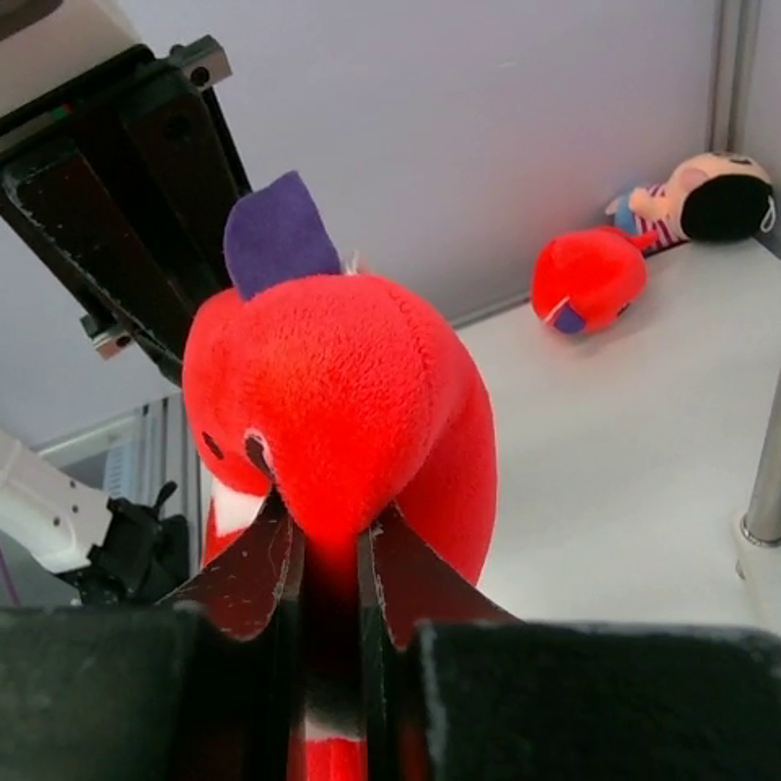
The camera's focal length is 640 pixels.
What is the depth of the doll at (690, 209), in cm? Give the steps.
Real span ≈ 8.9 cm
Opposite edges: (684, 161), (694, 240)
Span in pixels = √((694 - 684)² + (240 - 161)²) = 80 px
Depth = focal length × real span / span in pixels = 640 × 8.9 / 80 = 71.2 cm
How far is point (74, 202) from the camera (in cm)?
16.6
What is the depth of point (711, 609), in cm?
49.5
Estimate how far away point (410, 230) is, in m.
0.763
